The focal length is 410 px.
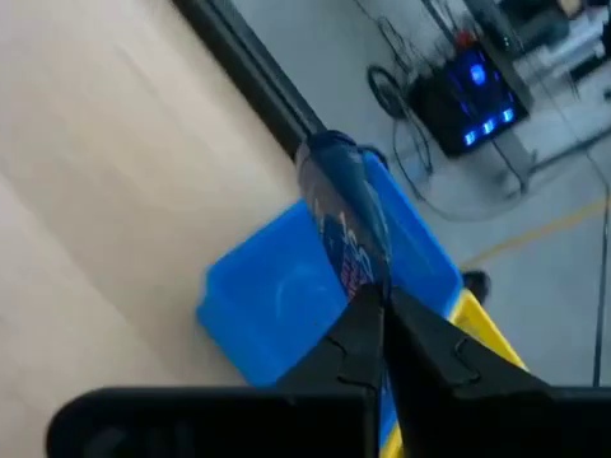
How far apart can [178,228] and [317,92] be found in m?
1.650

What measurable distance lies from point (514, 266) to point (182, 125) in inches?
94.35

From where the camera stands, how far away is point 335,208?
13.5 centimetres

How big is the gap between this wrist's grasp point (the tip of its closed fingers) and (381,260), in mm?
12

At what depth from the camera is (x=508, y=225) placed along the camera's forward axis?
2.428 metres

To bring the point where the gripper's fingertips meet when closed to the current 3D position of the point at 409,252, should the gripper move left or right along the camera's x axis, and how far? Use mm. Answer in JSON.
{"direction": "right", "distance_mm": 53}

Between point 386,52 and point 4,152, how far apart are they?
236.2 centimetres

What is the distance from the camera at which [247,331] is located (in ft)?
0.577

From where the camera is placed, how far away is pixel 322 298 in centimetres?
27.4

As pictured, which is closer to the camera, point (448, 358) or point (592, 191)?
point (448, 358)

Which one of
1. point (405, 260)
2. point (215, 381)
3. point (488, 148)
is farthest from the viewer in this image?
point (488, 148)

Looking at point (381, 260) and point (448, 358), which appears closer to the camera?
point (448, 358)

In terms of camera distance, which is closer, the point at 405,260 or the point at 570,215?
the point at 405,260

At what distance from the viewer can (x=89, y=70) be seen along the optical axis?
0.794 feet

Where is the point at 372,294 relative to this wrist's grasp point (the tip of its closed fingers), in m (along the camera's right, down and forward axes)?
(-0.004, -0.004, -0.011)

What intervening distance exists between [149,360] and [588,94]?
275.0cm

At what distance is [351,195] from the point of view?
131 millimetres

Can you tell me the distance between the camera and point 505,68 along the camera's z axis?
200.0cm

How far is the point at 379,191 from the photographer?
0.272 meters

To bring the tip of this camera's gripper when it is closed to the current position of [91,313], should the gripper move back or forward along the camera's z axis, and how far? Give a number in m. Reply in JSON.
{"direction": "forward", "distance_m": 0.088}

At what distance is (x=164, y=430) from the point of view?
0.037 m

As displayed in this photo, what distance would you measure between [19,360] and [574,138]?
3.354 metres

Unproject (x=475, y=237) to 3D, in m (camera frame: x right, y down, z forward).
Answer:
(0.909, 0.045, 2.134)

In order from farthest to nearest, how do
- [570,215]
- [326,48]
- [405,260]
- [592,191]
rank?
[592,191] → [570,215] → [326,48] → [405,260]

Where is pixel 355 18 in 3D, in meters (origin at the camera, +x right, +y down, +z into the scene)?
(0.276, -1.143, 2.222)

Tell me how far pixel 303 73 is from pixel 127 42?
5.271 ft

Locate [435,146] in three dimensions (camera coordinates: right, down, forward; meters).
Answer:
(0.727, -0.456, 2.241)
